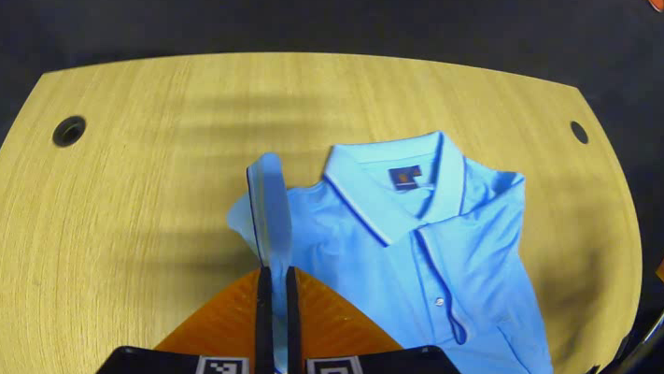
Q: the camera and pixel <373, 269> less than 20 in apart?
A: Yes
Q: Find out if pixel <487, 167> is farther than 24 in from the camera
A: No
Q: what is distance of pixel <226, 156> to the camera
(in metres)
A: Approx. 0.324 m
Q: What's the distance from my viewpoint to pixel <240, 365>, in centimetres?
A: Approx. 6.6 cm
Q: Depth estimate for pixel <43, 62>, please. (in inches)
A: Approx. 11.2 in
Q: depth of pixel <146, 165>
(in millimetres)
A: Approx. 299 mm
